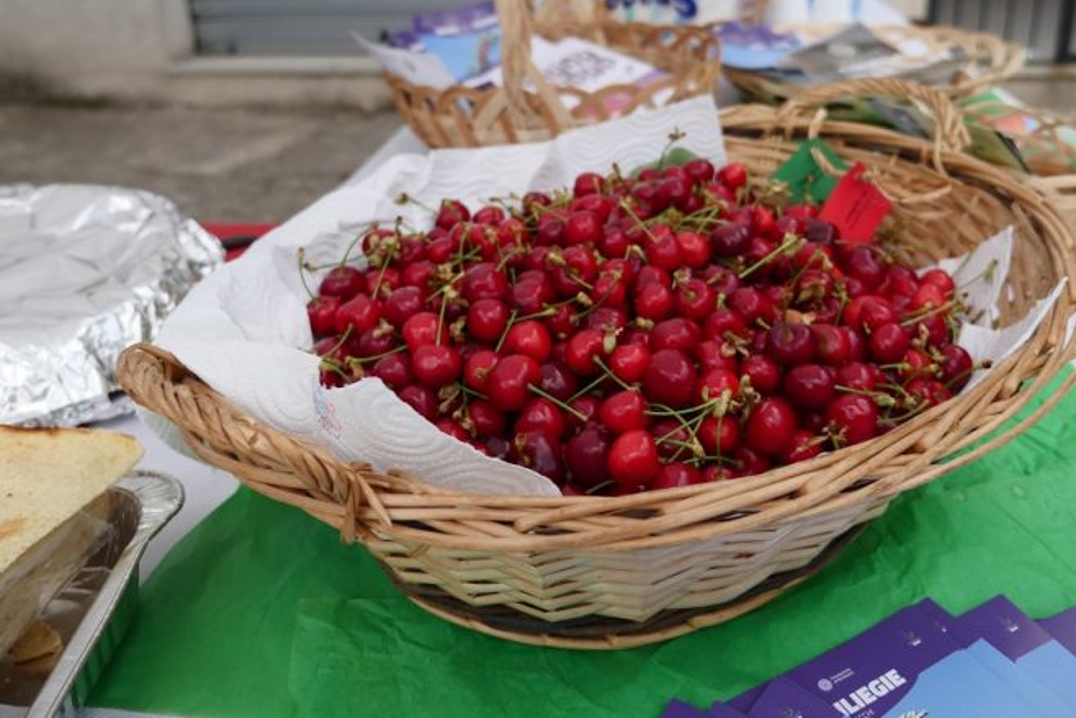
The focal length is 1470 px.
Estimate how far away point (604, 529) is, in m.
0.61
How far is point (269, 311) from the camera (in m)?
0.82
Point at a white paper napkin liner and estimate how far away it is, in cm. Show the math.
Position in the image: (275, 323)
Endpoints: (236, 401), (707, 97)
Apparent span = √((707 - 236)² + (401 - 97)²) = 561 px
Physical span ≈ 30.8 cm
Depth = focal length × physical span / apparent span = 1470 × 30.8 / 561 = 80.7 cm
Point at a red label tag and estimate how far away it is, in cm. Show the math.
Position in the image: (856, 206)
Endpoints: (856, 164), (856, 242)
Apparent span = 242 - 164 = 78 px
Physical span ≈ 4.9 cm
Depth = focal length × physical span / apparent span = 1470 × 4.9 / 78 = 92.3 cm
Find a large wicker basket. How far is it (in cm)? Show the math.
Position in the image: (669, 527)
Endpoints: (244, 481), (1075, 344)
Apparent span = √((1075 - 244)² + (481 - 344)²) = 842 px
Physical span ≈ 38.3 cm
Depth = focal length × physical span / apparent span = 1470 × 38.3 / 842 = 66.9 cm
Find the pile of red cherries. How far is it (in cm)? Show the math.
Position in the image: (643, 331)
Endpoints: (309, 316), (967, 355)
Apparent span = √((967 - 309)² + (355 - 316)²) = 659 px
Physical span ≈ 34.5 cm
Depth = focal length × physical span / apparent span = 1470 × 34.5 / 659 = 77.0 cm
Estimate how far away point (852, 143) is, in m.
1.03
